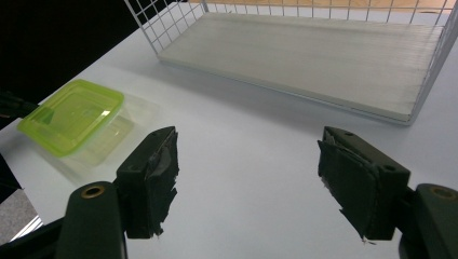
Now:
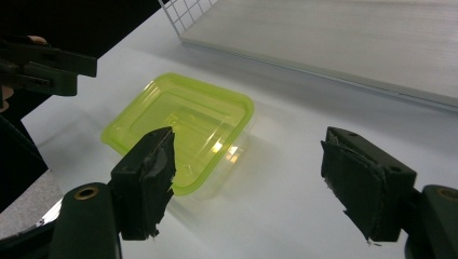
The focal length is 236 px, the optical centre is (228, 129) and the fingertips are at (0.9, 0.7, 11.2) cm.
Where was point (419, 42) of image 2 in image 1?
[366, 64]
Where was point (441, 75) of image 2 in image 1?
[383, 92]
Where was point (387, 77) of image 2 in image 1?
[340, 94]
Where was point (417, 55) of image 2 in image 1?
[364, 75]
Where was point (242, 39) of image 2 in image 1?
[216, 59]
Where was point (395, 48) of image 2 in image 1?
[347, 68]
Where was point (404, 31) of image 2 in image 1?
[354, 55]
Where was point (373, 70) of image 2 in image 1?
[329, 88]
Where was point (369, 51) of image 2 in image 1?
[326, 71]
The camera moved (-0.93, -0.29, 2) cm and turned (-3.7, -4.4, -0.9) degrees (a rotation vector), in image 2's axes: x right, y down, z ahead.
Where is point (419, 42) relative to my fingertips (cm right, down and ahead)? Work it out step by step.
Same point in image 1: (366, 64)
Lens distortion: small
Without the rotation = (366, 64) rotated by (3.7, 4.4, 0.9) degrees = (396, 46)
Parallax in x = 396 - 419 = -23 px
Pixels from centre = 396 - 228 = 168 px
Depth = (focal length · move right - pixels from centre · move ahead) / parallax = (236 · (-0.93) - 168 · 2) / (-23) = (-219.48 - 336) / (-23) = -555.48 / (-23) = 24.2 cm
Right of the camera ≈ 19.9 cm
Down from the camera ≈ -9.0 cm
From the fingertips = (right, down, depth) - fingertips = (19.9, -9.0, 24.2) - (0.9, 0.7, 11.2) = (19.0, -9.7, 13.0) cm
Would the fingertips close on that exact spot? no
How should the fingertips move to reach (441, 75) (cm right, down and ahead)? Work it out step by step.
Same point in image 1: (383, 92)
Lens distortion: small
Without the rotation = (383, 92) rotated by (3.7, 4.4, 0.9) degrees = (413, 76)
Parallax in x = 413 - 441 = -28 px
Pixels from centre = 413 - 228 = 185 px
Depth = (focal length · move right - pixels from centre · move ahead) / parallax = (236 · (-0.93) - 185 · 2) / (-28) = (-219.48 - 370) / (-28) = -589.48 / (-28) = 21.1 cm
Right of the camera ≈ 19.2 cm
Down from the camera ≈ -4.9 cm
From the fingertips = (right, down, depth) - fingertips = (19.2, -4.9, 21.1) - (0.9, 0.7, 11.2) = (18.3, -5.6, 9.9) cm
Would the fingertips close on that exact spot? no
